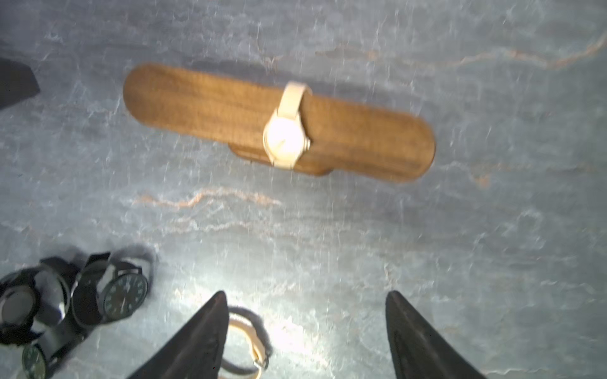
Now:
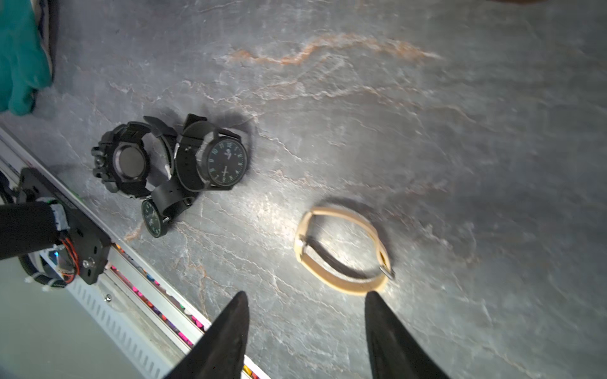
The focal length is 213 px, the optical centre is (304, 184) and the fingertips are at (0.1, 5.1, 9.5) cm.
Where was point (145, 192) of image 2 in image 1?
[30, 336]
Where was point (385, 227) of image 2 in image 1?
[261, 324]
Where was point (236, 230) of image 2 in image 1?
[135, 354]
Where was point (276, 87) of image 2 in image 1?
[174, 223]
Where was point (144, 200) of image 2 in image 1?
[27, 346]
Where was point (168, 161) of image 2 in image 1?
[63, 299]
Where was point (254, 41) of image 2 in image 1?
[156, 190]
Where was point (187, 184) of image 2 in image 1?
[83, 320]
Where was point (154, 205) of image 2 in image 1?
[40, 349]
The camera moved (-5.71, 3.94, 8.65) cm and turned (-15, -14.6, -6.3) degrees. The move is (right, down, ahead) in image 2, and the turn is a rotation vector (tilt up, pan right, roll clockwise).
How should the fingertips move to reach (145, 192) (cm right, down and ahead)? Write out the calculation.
Same point in image 1: (30, 336)
Lens distortion: small, but non-square pixels can throw off triangulation
Depth ≈ 21.9 cm
Right of the camera ≈ -16.5 cm
Down from the camera ≈ 0.8 cm
From the fingertips = (right, down, depth) − fingertips = (-16.5, 0.8, 21.9) − (0.1, 5.1, 9.5) = (-16.6, -4.3, 12.4) cm
If I closed now, would that point be between the fingertips? no
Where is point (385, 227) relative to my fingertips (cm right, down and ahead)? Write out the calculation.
Same point in image 1: (261, 324)
Lens distortion: small
Corrected for the turn = (261, 324) rotated by (15, 14.6, 6.3) degrees = (308, 250)
Disparity in x = 308 − 385 = -77 px
Pixels from centre = 308 − 304 = 4 px
Depth = (focal length × move right − pixels from centre × move ahead) / disparity = (213 × (-5.71) − 4 × 8.65) / (-77) = (-1216.23 − 34.6) / (-77) = -1250.83 / (-77) = 16.2 cm
Right of the camera ≈ 6.1 cm
Down from the camera ≈ 3.0 cm
From the fingertips = (right, down, depth) − fingertips = (6.1, 3.0, 16.2) − (0.1, 5.1, 9.5) = (6.0, -2.1, 6.7) cm
If I closed now, would that point be between the fingertips? no
